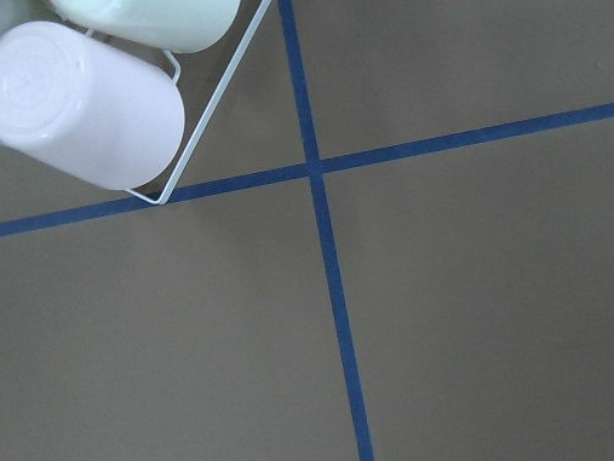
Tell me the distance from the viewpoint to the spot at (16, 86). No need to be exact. 25 centimetres
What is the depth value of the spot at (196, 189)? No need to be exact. 40 centimetres
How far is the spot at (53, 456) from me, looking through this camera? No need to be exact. 41 centimetres
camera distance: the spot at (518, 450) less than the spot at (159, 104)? no
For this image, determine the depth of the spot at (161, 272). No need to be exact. 41 centimetres
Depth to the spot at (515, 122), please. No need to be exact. 39 centimetres
